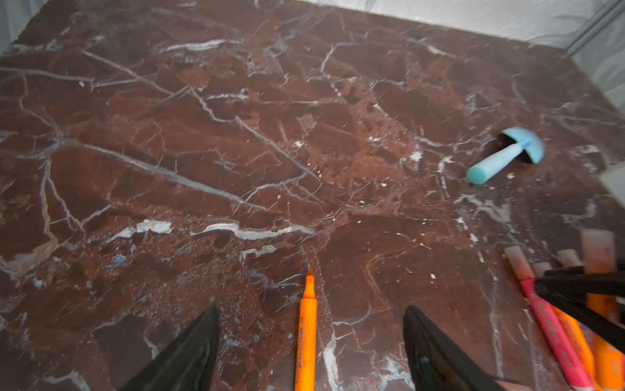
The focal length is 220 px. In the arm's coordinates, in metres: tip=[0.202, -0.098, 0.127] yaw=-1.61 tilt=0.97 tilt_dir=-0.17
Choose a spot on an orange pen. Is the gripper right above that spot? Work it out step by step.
Orange pen: at (307, 338)
Where the gripper would land: (284, 322)
Error right in the picture: about 0.018 m
Error up in the picture: about -0.012 m
Picture right, in the arm's axes = (cos(yaw), sin(yaw)) = (cos(-1.61), sin(-1.61)) = (-0.039, -0.999)
Picture up, in the arm's axes = (-sin(yaw), cos(yaw)) = (0.999, -0.039)
Move = error right * picture right + error up * picture up = 0.018 * (-0.039, -0.999) + (-0.012) * (0.999, -0.039) = (-0.013, -0.018) m
Target = tip + move = (0.202, -0.098) + (-0.013, -0.018) = (0.189, -0.116) m
Distance to move = sqrt((-0.013)^2 + (-0.018)^2) = 0.022 m
Lined up (within 0.02 m)? 0.022 >= 0.02, so no
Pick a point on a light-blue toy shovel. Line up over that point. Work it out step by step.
Light-blue toy shovel: at (528, 143)
Where the gripper would land: (284, 322)
Error right in the picture: about 0.373 m
Error up in the picture: about 0.230 m
Picture right, in the arm's axes = (cos(yaw), sin(yaw)) = (cos(-1.61), sin(-1.61)) = (-0.039, -0.999)
Picture up, in the arm's axes = (-sin(yaw), cos(yaw)) = (0.999, -0.039)
Move = error right * picture right + error up * picture up = 0.373 * (-0.039, -0.999) + 0.230 * (0.999, -0.039) = (0.215, -0.382) m
Target = tip + move = (0.202, -0.098) + (0.215, -0.382) = (0.417, -0.480) m
Distance to move = sqrt(0.215^2 + (-0.382)^2) = 0.438 m
Lined up before moving (within 0.02 m)? 0.438 >= 0.02, so no
